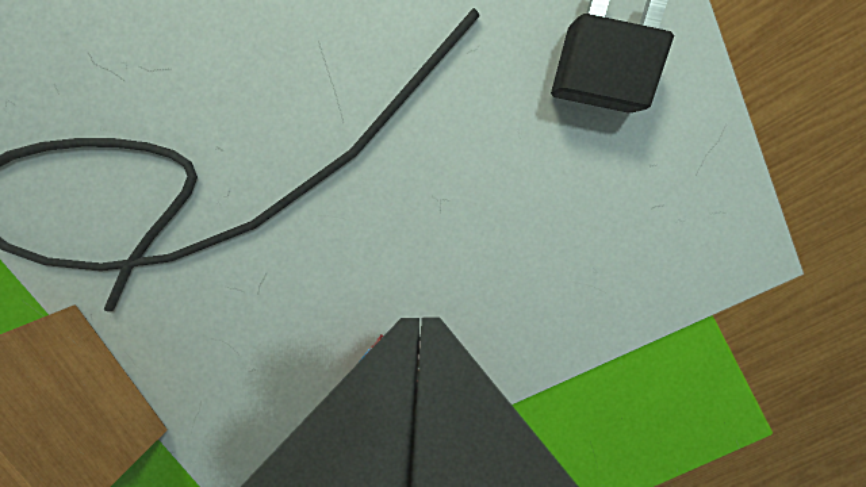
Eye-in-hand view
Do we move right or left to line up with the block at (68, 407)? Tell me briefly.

Confirmed: left.

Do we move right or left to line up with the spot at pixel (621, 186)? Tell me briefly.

Confirmed: right.

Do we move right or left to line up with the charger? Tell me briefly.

Confirmed: right.

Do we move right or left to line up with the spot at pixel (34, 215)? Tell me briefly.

Confirmed: left.

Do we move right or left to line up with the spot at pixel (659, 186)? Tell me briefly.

Confirmed: right.

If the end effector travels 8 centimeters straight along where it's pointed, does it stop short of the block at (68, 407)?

no

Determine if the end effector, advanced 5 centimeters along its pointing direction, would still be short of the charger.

no

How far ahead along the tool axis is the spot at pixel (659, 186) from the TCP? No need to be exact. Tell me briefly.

5 centimeters or so.

